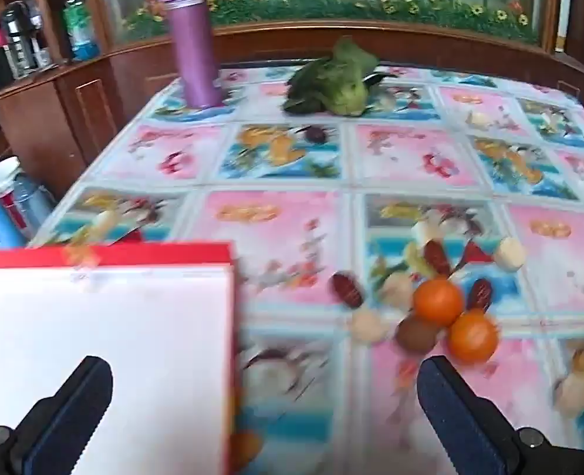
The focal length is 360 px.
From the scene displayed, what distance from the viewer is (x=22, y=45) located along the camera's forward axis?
3.804 feet

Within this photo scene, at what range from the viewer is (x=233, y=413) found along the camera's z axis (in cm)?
18.4

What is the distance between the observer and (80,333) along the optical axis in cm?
21.3

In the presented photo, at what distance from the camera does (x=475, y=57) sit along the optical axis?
44.44 inches

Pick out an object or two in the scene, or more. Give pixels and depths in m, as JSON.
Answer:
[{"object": "tall purple flask", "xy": [191, 37], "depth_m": 0.438}, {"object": "leafy green vegetable", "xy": [338, 84], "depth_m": 0.420}]

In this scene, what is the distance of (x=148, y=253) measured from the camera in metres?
0.249

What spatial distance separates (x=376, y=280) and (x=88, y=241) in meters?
0.249

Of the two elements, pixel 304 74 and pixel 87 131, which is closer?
pixel 304 74

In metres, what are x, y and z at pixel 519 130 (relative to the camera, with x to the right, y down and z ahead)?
(0.339, -0.162, 0.442)

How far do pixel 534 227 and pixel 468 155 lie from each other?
128mm

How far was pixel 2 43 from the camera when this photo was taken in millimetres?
1102

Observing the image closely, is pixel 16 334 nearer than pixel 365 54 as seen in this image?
Yes

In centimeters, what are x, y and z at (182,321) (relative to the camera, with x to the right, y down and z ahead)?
(-7.2, 5.5, 22.7)

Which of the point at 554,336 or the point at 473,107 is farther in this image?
the point at 473,107

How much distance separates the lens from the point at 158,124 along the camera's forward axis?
1.533ft

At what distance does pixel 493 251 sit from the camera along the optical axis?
26.8cm

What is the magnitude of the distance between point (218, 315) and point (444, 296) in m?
0.146

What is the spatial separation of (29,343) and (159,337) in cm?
10.4
